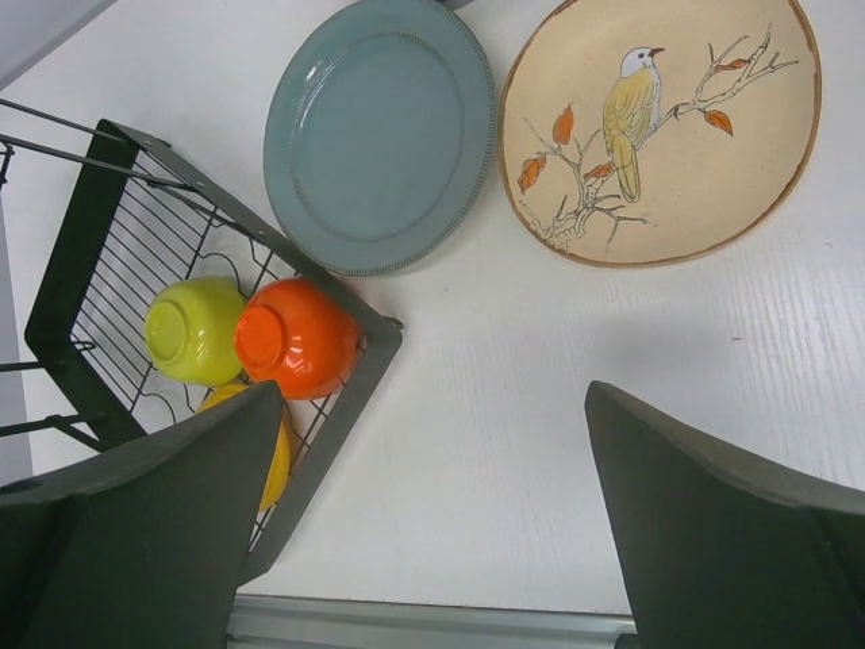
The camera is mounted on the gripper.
<question>Looking at the image, how far left or right of the fingertips is the grey-blue plate at (380,135)?</question>
<answer>left: 0.043 meters</answer>
<question>Camera view: the yellow bowl at (191,321) left or right of the gripper?</question>
<answer>left</answer>
<question>What forward distance along the gripper's axis separates the fingertips from the yellow bowl at (191,321)?</question>
<answer>0.227 meters</answer>
<question>how far ahead along the gripper direction is the grey-blue plate at (380,135)</question>
<answer>0.318 meters</answer>
